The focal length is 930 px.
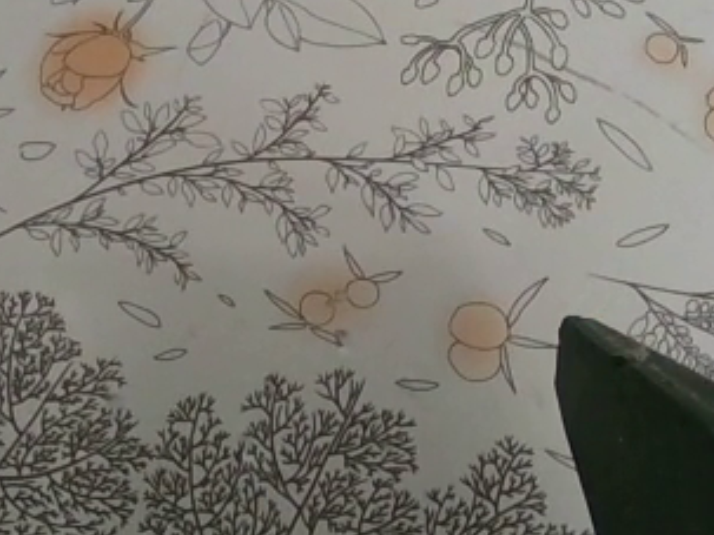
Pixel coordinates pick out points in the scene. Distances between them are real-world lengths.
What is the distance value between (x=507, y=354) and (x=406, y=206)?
0.111 ft

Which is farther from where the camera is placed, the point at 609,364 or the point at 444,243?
the point at 444,243

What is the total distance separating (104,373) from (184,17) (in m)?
0.074

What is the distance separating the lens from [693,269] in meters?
0.184

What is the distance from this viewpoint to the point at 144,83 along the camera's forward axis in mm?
181

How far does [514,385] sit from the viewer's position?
0.176 metres

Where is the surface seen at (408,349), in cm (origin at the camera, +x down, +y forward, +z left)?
(1.5, 17.5, -0.9)

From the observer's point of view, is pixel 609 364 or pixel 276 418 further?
pixel 276 418

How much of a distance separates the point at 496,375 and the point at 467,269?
0.020 metres

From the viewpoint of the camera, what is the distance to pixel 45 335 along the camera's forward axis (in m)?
0.169

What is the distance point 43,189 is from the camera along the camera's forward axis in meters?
0.175

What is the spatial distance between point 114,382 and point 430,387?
58 mm

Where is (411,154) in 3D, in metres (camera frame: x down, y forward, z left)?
(-0.022, 0.183, -0.010)

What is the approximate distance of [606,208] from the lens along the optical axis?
18.5 centimetres

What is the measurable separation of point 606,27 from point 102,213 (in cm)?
10.9

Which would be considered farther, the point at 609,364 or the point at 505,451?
the point at 505,451

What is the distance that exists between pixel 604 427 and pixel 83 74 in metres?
0.118

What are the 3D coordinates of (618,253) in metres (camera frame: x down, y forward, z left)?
(-0.003, 0.183, -0.050)

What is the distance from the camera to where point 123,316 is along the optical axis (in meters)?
0.171

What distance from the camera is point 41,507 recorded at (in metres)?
0.163

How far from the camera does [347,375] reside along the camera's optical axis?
17.3 cm
